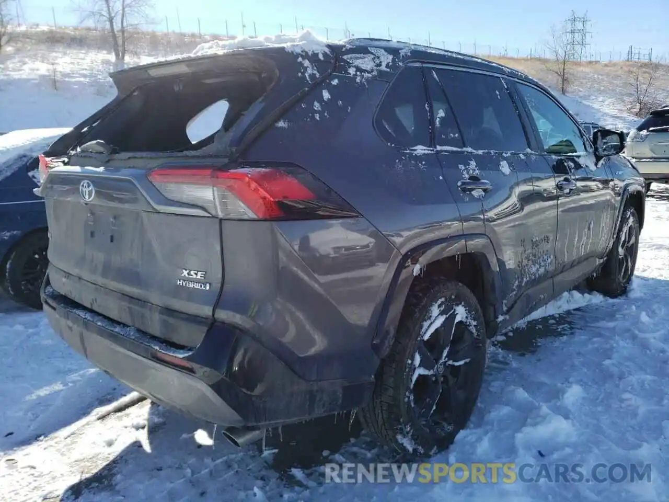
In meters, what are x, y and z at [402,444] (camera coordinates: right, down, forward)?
(0.31, 0.88, 2.40)

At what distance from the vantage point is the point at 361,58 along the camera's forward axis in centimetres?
231

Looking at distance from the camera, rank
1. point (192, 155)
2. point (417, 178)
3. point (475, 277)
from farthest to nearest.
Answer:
point (475, 277)
point (417, 178)
point (192, 155)

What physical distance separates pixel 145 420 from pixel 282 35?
7.25 feet

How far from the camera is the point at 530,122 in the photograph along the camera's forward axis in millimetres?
3439

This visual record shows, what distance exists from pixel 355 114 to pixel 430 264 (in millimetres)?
804

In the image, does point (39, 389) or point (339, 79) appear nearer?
point (339, 79)

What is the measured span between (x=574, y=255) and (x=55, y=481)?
350 cm

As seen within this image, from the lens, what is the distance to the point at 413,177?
7.55 feet

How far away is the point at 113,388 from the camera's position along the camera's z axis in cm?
341

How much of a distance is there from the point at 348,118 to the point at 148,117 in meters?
1.32

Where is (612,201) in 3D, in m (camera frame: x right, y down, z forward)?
(2.29, -0.41, 4.34)

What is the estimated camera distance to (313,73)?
2098mm

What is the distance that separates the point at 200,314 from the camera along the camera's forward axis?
1.85 meters

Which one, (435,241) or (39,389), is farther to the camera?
(39,389)

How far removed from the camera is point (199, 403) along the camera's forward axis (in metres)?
1.84

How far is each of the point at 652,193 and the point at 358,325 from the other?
12.3 m

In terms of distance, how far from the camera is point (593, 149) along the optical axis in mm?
4242

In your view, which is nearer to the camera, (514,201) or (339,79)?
(339,79)

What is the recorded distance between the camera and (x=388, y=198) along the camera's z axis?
7.06 ft

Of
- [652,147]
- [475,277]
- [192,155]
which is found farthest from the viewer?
[652,147]

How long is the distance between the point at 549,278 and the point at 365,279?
1966 mm

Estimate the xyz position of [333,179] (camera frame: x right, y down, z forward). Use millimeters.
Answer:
(-3, -267, 1973)
